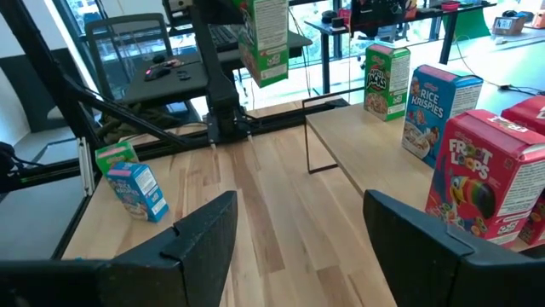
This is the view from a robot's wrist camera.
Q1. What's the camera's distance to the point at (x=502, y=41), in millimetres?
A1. About 3696 millimetres

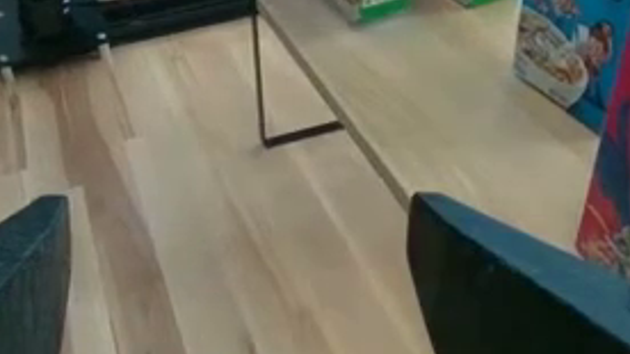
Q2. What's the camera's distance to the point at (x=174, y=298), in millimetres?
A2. About 523 millimetres

